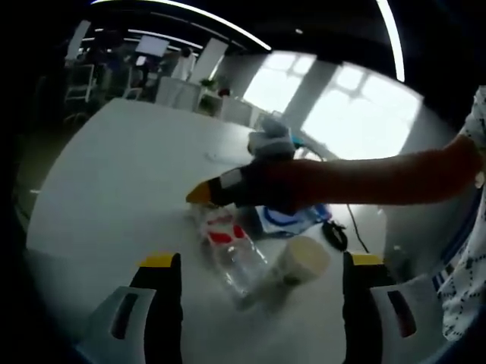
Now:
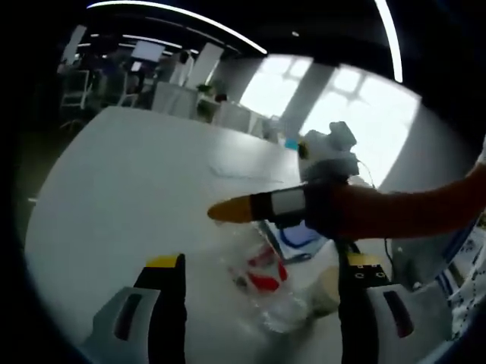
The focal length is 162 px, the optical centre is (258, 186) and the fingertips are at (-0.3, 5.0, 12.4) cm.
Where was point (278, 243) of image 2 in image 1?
[259, 219]
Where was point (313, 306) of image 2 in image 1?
[282, 273]
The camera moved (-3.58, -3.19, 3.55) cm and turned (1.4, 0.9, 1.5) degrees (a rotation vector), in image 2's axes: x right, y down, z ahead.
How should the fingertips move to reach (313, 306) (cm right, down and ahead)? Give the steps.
Match in image 1: (282, 273)
Lens distortion: too large to triangulate
Depth by eye ≈ 15.3 cm
Right of the camera ≈ 6.9 cm
Down from the camera ≈ 15.2 cm
From the fingertips = (right, down, depth) − fingertips = (6.9, 15.2, 15.3) − (-0.3, 5.0, 12.4) = (7.2, 10.2, 2.9) cm
Between the fingers? no
